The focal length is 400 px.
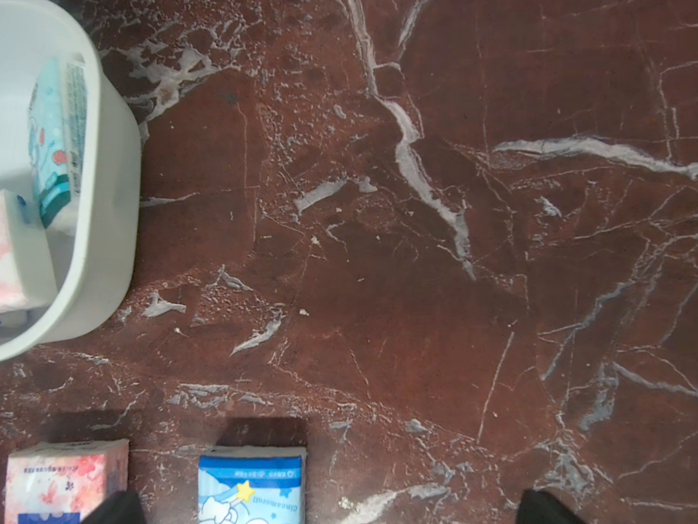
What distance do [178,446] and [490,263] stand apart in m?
0.20

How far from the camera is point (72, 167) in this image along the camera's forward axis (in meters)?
0.19

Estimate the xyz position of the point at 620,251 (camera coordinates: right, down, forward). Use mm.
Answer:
(155, -5, 237)

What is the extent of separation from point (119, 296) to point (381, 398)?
0.16m

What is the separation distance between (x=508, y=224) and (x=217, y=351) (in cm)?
18.4

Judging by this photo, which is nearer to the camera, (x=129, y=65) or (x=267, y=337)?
(x=267, y=337)

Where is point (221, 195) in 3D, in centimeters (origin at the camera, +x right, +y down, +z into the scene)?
(-7.9, -3.7, 24.1)

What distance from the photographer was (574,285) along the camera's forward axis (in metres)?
0.23

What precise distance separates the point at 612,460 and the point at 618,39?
23.0 cm

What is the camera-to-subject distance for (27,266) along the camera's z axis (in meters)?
0.18

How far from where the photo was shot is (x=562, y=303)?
0.761 feet

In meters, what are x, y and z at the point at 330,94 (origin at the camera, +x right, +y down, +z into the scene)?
(-0.013, -0.096, 0.252)

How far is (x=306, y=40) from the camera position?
257mm

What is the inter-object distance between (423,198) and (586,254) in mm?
97

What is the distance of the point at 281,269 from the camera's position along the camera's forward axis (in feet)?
0.77

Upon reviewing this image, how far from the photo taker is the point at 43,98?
0.20 meters

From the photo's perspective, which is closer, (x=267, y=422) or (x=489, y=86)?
(x=267, y=422)

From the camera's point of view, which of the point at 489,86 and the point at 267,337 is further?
the point at 489,86

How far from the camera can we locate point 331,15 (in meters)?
0.26

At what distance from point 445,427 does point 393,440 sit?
0.097ft

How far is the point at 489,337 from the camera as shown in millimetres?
229
